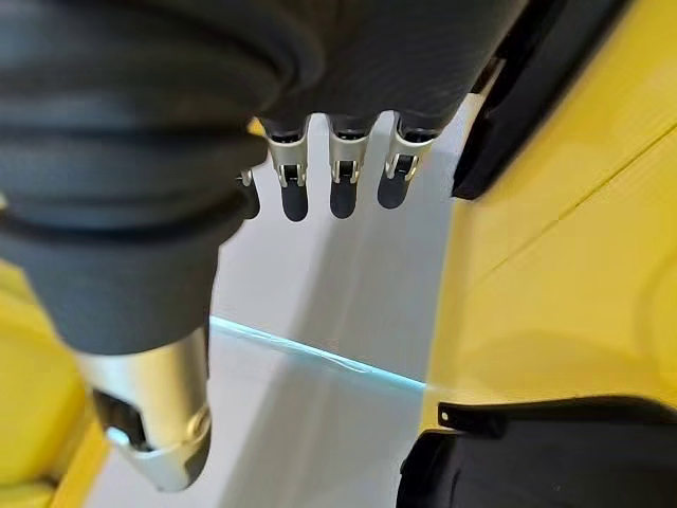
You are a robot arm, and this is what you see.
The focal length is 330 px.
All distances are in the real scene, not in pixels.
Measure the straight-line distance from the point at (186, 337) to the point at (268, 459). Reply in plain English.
The 3D distance between the point at (186, 337) and the point at (268, 459) comes to 602mm.
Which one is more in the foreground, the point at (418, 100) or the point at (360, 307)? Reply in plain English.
Of the point at (418, 100) and the point at (360, 307), the one in front from the camera's view is the point at (418, 100).
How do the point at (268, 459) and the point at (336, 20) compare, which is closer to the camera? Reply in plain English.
Of the point at (336, 20) and the point at (268, 459), the one nearer the lens is the point at (336, 20).
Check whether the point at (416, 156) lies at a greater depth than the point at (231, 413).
No.
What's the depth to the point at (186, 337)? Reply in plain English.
Measured from the camera, the point at (186, 337) is 71mm away.
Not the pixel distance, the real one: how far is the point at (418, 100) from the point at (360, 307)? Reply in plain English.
As the crow flies, the point at (418, 100) to the point at (360, 307) is 650mm.
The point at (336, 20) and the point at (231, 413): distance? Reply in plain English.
The 3D distance between the point at (336, 20) and the point at (231, 413) comes to 644mm.
